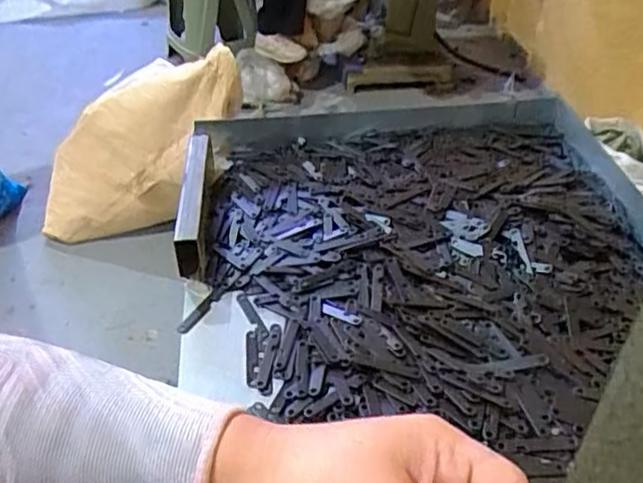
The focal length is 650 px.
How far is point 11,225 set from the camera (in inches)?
71.92

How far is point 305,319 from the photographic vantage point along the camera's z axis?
19.48 inches

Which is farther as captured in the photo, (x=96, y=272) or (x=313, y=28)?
(x=313, y=28)

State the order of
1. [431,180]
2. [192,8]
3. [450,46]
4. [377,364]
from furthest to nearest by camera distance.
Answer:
[450,46]
[192,8]
[431,180]
[377,364]

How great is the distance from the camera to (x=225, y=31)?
8.526 ft

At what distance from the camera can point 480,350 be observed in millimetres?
463

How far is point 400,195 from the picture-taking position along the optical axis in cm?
60.3

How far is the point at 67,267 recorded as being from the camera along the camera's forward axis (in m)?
1.768

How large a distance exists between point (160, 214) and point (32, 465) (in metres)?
1.469

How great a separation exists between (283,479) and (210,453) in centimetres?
3.9

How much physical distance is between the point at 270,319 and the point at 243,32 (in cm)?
222.2

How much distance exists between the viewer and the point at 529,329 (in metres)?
0.477

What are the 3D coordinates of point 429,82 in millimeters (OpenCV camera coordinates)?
(403, -593, 2415)

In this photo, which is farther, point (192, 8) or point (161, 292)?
point (192, 8)

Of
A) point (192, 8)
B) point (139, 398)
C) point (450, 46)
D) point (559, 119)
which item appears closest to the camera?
point (139, 398)

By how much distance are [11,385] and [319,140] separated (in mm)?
430

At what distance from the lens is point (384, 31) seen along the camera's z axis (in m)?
2.545

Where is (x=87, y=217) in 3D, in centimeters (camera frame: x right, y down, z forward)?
(-64.2, -6.5, 178.2)

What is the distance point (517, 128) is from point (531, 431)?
1.233ft

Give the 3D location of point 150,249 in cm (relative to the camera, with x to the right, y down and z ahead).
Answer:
(-45.8, 2.1, 174.0)

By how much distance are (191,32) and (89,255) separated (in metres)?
1.131

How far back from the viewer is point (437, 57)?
2.621 m

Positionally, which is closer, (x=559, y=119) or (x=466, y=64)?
(x=559, y=119)
